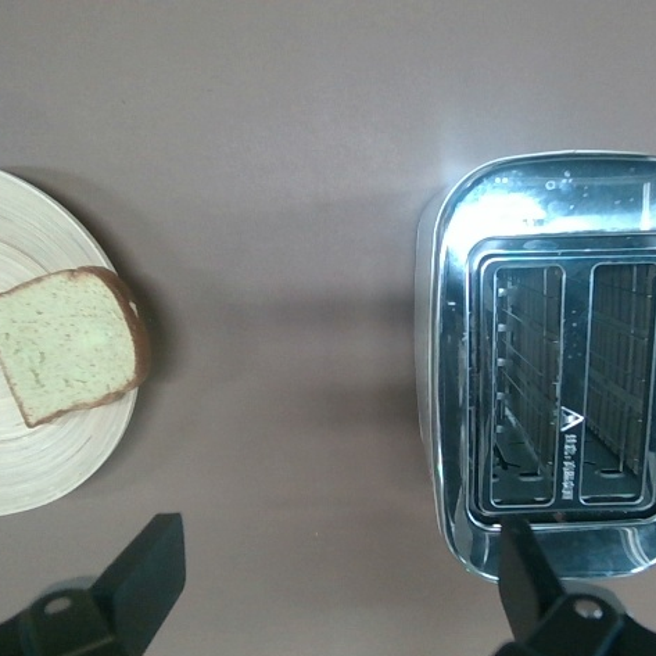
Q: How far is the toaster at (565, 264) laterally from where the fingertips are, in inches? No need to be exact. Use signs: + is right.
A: 4
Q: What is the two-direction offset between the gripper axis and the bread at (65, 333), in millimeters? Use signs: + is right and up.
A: [-242, 30]
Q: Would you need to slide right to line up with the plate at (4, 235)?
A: No
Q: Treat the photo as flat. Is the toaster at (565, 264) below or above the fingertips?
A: Above
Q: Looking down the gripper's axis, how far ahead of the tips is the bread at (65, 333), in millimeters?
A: 274
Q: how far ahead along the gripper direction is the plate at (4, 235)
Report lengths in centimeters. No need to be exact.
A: 30
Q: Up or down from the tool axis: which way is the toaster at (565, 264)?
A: up
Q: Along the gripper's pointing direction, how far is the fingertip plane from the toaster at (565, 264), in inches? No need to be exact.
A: 5
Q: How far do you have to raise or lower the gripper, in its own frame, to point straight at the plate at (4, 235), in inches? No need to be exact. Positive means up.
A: 4
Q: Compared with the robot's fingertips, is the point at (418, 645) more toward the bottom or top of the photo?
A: Bottom
